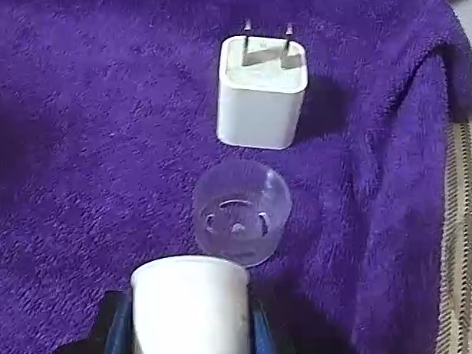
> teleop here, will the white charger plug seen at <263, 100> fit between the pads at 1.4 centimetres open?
nope
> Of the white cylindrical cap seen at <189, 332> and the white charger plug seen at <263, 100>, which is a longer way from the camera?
the white charger plug
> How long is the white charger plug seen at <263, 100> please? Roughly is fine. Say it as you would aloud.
four centimetres
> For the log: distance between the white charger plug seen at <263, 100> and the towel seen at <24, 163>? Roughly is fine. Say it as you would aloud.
nine centimetres
